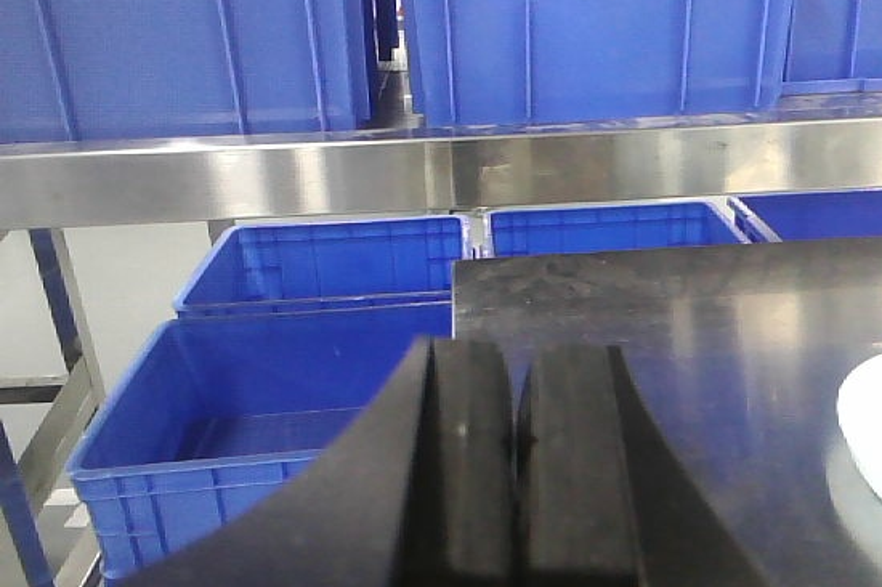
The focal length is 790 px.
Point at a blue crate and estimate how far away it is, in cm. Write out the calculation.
Location: (542, 20)
Edge pixels: (405, 25), (789, 13)
Size in pixels = sqrt((789 - 405)^2 + (25 - 13)^2) = 384 px
Actual size ≈ 32.0 cm
Distance = focal length * actual size / size in pixels = 790 * 32.0 / 384 = 65.8 cm
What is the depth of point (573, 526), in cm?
7.7
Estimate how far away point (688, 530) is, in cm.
7.7
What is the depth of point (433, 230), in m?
1.427
